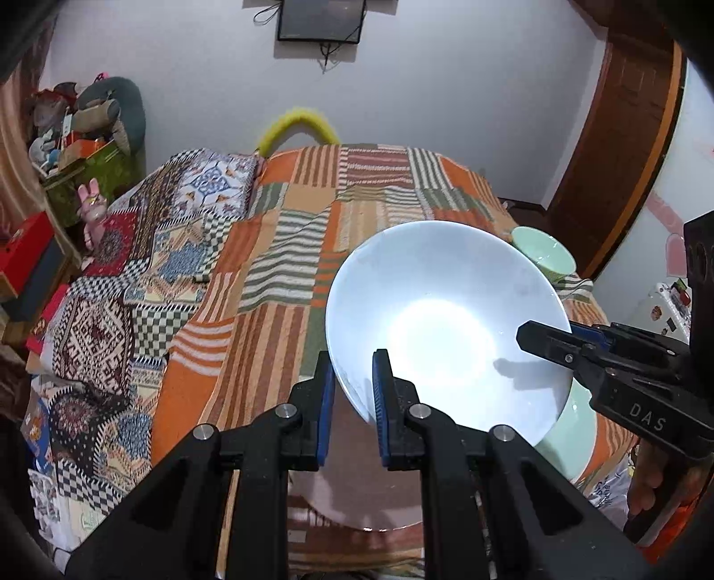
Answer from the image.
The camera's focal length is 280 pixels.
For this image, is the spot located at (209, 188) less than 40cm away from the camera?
no
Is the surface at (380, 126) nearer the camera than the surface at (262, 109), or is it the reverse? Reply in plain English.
The closer one is the surface at (262, 109).
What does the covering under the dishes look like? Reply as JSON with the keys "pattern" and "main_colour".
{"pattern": "striped patchwork", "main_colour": "orange"}
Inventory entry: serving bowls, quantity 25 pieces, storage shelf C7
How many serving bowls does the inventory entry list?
25 pieces
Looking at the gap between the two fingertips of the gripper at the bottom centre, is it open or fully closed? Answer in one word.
Open
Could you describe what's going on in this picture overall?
Black gripper jaws reach into a room where dishes sit on a colourful patchwork cloth, and a second gripper marked DAS comes in from the right, near a shiny white bowl. Toys and clutter are piled on the left, and a brown door stands in the right background.
